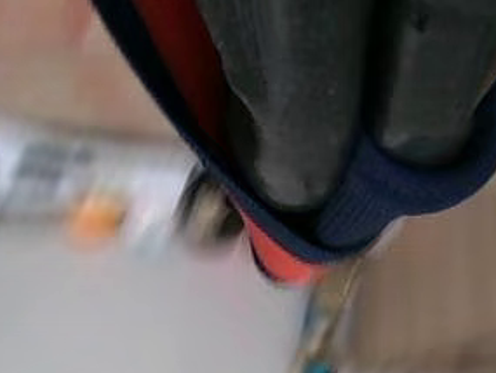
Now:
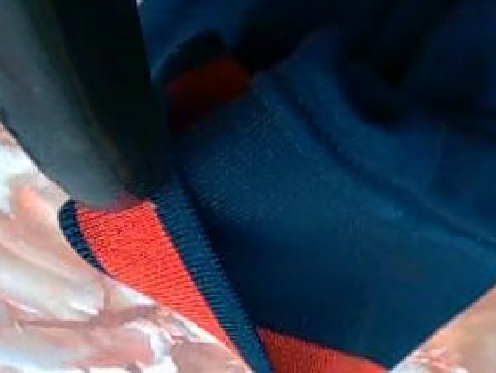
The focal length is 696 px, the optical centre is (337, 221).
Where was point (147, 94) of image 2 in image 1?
on the gripper
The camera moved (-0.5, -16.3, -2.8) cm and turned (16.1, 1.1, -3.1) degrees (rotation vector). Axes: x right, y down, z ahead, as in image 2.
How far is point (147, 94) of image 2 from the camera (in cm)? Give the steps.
Same point in image 1: it moves with the camera, so can't triangulate
Depth by eye ≈ 9.1 cm
